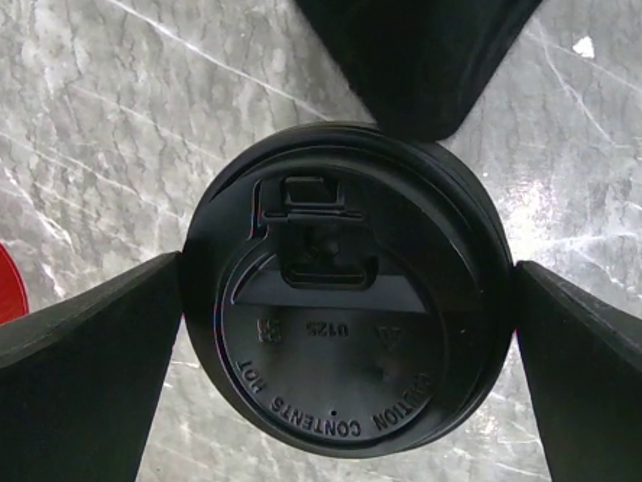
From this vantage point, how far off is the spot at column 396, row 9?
7.4 centimeters.
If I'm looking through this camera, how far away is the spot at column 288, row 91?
25.2 centimeters.
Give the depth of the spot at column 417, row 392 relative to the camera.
13.7 centimeters.
